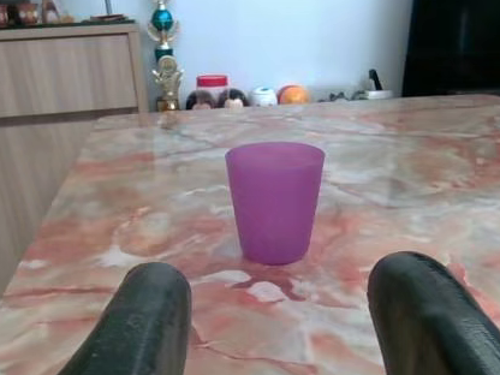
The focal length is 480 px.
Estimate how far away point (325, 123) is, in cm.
85.1
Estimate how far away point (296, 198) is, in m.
0.352
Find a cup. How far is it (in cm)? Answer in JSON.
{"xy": [290, 194], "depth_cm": 34.8}
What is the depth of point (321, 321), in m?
0.313
